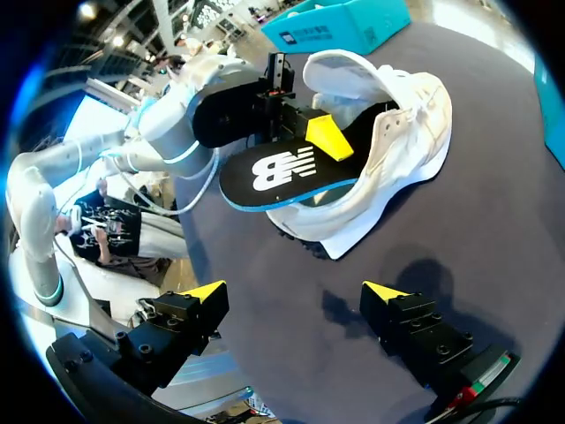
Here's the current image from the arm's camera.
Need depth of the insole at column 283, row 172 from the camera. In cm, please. 12.4 cm
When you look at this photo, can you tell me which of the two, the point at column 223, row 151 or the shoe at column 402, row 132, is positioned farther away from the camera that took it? the point at column 223, row 151
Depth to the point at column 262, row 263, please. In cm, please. 27.5 cm
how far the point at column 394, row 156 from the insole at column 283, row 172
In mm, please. 88 mm
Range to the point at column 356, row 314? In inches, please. 7.2 in
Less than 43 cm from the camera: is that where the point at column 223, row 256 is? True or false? true
